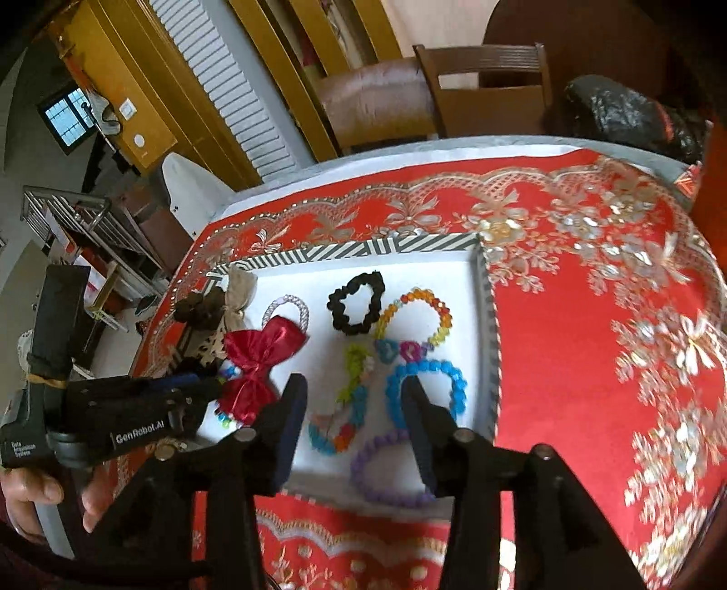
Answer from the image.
Question: where is the bow at 256,351 relative to the red cloth at 566,292 in camera left/right, up/down, forward/back terms?
Answer: Left 29.0 cm; down 5.6 cm; forward 5.3 cm.

Question: If the robot picked up the black scrunchie, which horizontal direction would it need to carry it to reach the red cloth at 566,292?
Answer: Right.

Question: Which side of the image would the tray at 448,265 move toward on its way to the bow, the left or the right?
Answer: Left.

Question: Given a 10 cm finger opening, is the black scrunchie too wide?
Answer: No.

